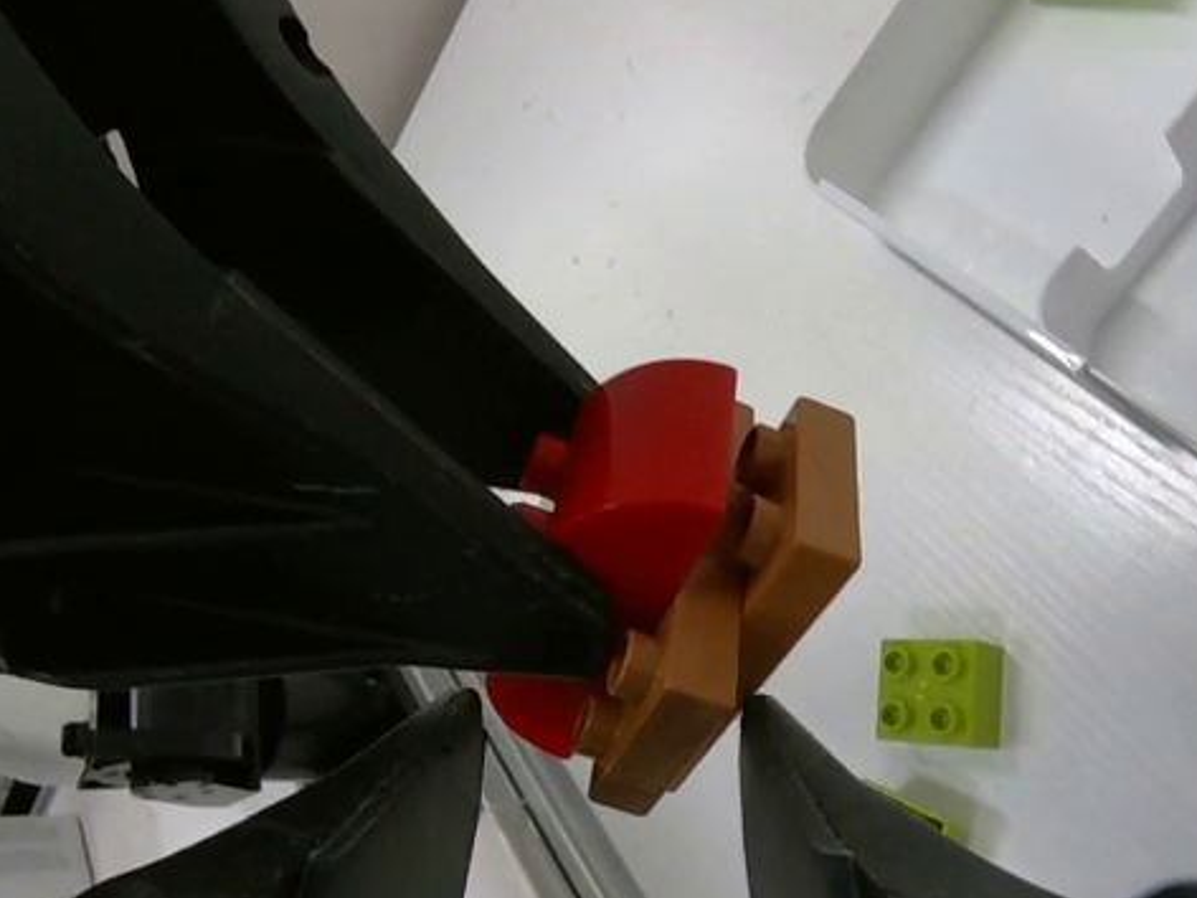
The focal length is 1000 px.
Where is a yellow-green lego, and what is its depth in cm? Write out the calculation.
Position in the image: (937, 683)
Edges: (881, 690), (1000, 695)
Apparent size = √((1000 - 881)² + (695 - 690)²) = 119 px
True size ≈ 3.5 cm
Distance = focal length × true size / apparent size = 1000 × 3.5 / 119 = 29.4 cm
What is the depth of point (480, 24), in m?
0.565
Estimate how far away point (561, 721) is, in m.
0.154
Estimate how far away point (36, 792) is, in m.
0.864
